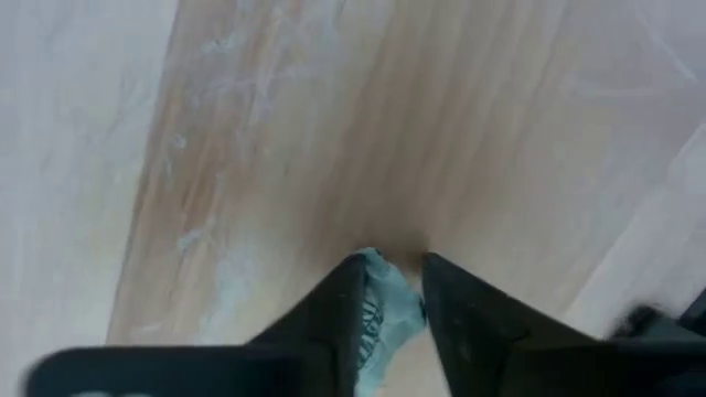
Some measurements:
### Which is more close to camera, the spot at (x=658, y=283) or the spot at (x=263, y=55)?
spot at (x=263, y=55)

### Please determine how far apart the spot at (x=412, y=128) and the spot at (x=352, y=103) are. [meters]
0.015

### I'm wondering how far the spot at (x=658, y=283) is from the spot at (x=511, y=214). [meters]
0.055

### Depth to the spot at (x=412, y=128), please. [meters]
0.082

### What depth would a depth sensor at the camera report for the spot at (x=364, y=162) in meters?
0.084

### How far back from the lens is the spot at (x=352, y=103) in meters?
0.079

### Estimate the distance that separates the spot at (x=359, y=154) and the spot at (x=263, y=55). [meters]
0.030

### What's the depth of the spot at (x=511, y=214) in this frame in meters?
0.092

